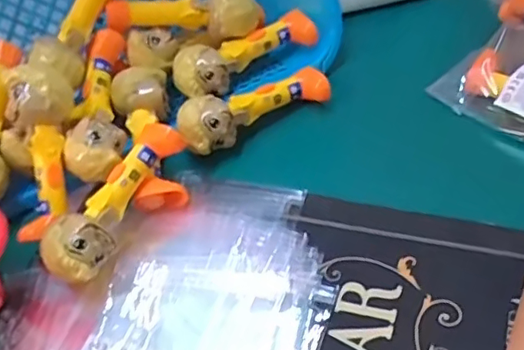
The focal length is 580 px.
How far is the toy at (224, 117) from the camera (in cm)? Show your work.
Opposite edges: (176, 130), (331, 88)
Physical span ≈ 12.6 cm
Span in pixels = sqrt((331 - 176)^2 + (130 - 88)^2) = 161 px
Depth = focal length * physical span / span in pixels = 580 * 12.6 / 161 = 45.4 cm
